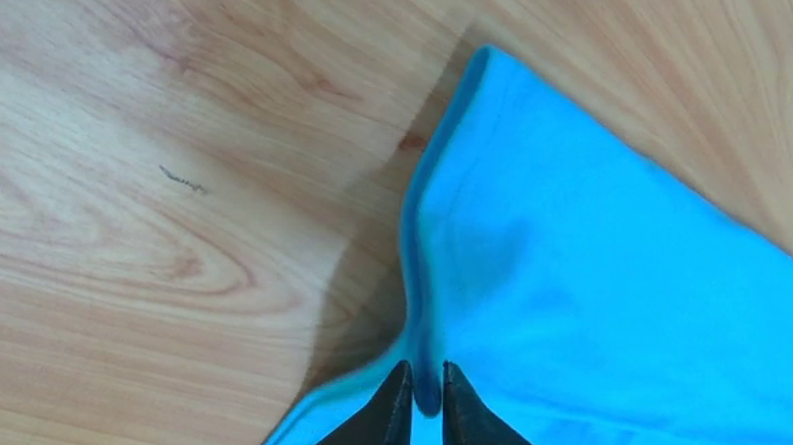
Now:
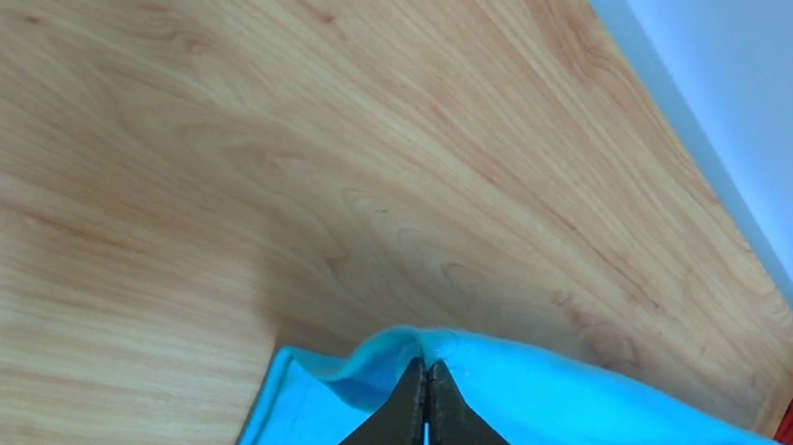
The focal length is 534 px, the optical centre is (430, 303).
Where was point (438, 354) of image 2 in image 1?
moved
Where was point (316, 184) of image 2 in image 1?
out of view
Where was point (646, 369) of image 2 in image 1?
out of view
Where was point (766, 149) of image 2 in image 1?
out of view
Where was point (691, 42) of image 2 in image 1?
out of view
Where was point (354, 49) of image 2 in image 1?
out of view
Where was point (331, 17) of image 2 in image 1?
out of view
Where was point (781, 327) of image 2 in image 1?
out of view
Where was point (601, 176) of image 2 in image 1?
out of view
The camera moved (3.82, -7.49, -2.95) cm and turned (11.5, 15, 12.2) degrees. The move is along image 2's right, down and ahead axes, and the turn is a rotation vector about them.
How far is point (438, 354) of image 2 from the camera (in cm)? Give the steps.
In image 1: it moved, so can't triangulate
Estimated depth ≈ 15.7 cm
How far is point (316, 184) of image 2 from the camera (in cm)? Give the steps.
In image 1: out of view, so can't triangulate
Estimated depth ≈ 19.6 cm
